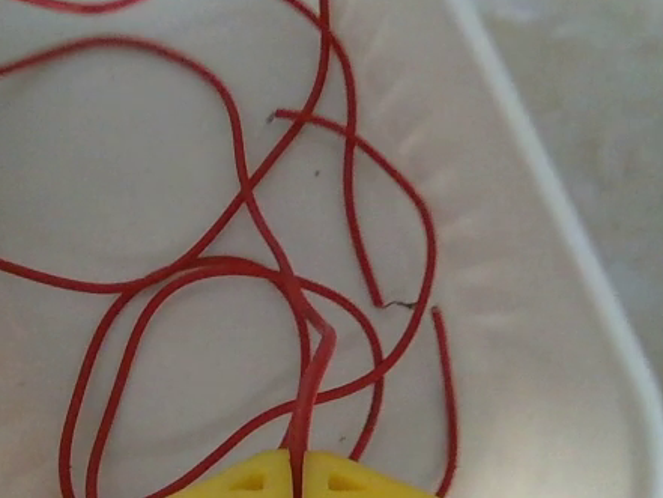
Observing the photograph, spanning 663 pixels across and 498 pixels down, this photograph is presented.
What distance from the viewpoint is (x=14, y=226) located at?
18.0 centimetres

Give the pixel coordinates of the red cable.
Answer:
(307, 381)

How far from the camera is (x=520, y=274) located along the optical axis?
16.1 cm

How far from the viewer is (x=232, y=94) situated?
0.650ft

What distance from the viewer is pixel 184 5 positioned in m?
0.198

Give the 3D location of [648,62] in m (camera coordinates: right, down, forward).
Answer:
(0.119, -0.070, 0.231)

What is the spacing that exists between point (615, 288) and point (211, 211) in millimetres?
144

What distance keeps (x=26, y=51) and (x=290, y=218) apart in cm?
10.3

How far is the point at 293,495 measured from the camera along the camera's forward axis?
0.245 feet

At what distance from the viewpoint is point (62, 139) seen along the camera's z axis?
0.612ft

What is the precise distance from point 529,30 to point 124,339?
0.181 m

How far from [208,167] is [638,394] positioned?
138 millimetres

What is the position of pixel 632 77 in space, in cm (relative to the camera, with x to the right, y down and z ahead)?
(11.2, -6.4, 22.9)

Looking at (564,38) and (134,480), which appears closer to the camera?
(134,480)

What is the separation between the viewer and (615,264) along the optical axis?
217 millimetres

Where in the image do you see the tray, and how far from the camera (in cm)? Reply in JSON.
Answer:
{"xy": [529, 346], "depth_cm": 16.6}

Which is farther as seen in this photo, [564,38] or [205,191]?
[564,38]

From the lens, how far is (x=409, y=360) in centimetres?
19.6
